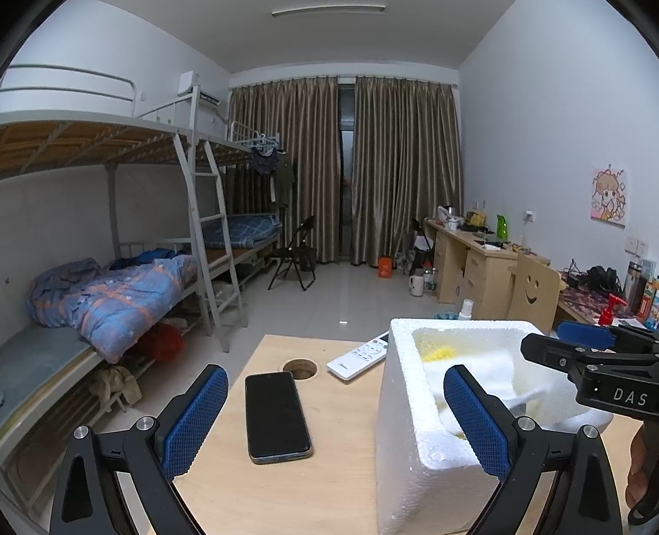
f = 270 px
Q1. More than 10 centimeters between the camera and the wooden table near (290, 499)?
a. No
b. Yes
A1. b

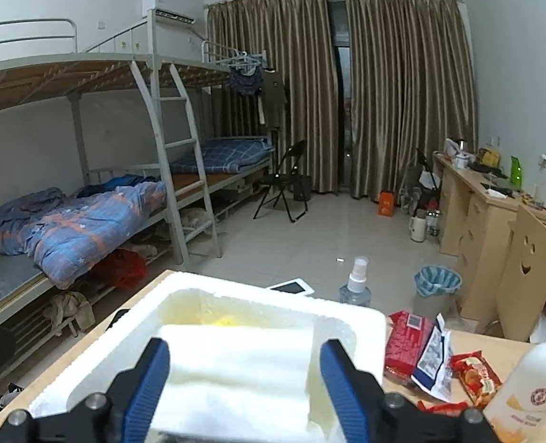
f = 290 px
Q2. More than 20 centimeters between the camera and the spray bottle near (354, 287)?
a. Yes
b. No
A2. a

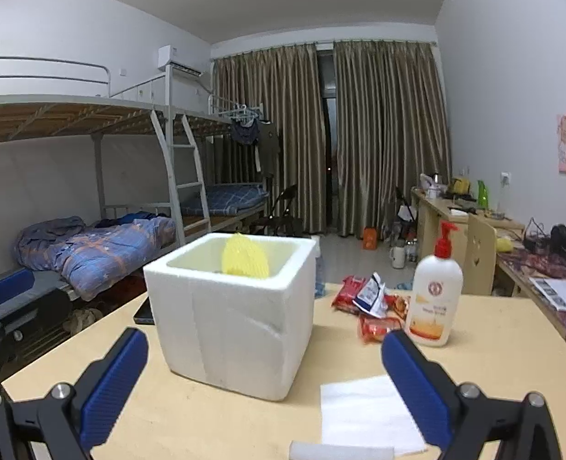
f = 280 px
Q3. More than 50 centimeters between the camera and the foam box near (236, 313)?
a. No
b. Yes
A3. a

